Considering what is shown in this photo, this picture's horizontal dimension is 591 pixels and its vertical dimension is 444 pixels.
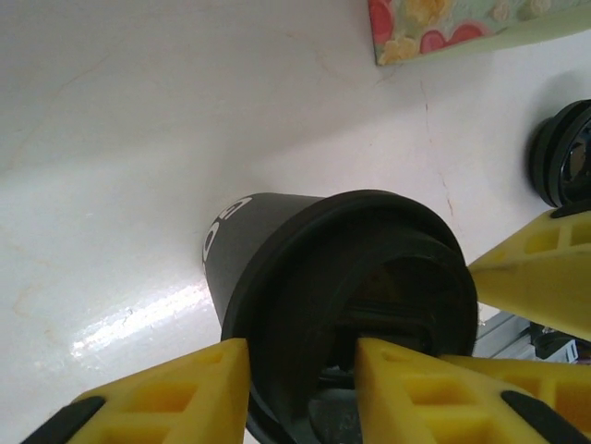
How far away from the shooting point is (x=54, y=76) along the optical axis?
155 mm

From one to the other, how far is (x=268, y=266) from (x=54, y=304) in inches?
5.39

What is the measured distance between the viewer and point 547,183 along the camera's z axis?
0.942 ft

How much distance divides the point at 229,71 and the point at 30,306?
0.149m

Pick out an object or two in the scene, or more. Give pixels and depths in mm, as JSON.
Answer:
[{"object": "small paper coffee cup", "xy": [242, 242], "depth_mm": 137}]

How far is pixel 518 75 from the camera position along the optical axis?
0.917 feet

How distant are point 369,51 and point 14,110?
0.186 m

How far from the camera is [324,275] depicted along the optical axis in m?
0.090

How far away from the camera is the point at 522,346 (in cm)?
35.4

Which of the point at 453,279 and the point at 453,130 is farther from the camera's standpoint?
the point at 453,130

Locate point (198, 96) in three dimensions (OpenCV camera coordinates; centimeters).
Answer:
(-4.9, -6.3, 18.2)

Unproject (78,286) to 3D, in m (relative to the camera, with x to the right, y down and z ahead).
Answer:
(-0.106, 0.032, 0.175)

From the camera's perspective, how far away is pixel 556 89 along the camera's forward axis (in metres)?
0.302

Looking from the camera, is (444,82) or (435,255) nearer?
(435,255)

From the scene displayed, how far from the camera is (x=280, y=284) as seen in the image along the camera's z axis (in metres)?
0.096

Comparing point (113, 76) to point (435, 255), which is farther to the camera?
point (113, 76)

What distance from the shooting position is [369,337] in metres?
0.099

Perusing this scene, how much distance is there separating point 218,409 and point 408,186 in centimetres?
21.9
